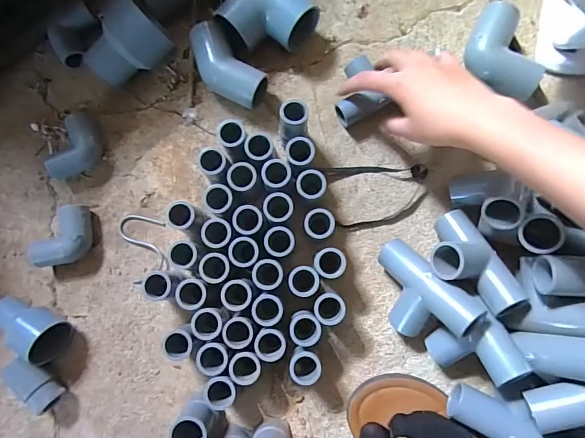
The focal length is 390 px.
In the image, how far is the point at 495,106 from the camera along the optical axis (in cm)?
29.7

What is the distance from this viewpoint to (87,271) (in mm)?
423

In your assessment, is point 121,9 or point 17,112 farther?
point 17,112

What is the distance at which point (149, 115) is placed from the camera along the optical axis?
444 mm

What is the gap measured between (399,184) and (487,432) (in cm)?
24.5

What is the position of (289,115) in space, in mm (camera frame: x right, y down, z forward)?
(-3, -101, 384)

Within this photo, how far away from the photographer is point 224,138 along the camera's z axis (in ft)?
1.26

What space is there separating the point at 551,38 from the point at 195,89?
1.319ft

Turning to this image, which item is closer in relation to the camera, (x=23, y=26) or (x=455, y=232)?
(x=455, y=232)

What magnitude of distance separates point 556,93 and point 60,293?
58.5cm

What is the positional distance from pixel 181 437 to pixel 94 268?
0.20 metres

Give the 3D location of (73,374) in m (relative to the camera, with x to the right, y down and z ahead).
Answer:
(-0.227, 0.162, 0.409)

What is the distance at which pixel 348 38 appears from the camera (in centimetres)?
44.9

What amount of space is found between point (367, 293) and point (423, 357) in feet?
0.28

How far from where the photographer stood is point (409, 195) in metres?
0.42

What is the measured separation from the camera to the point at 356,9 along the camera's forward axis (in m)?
0.45

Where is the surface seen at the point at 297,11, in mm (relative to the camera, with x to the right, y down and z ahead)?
(5, -216, 406)

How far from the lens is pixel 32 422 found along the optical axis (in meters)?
0.41

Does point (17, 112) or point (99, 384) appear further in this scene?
point (17, 112)

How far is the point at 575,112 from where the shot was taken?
1.323 ft

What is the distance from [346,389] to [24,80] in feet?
1.64
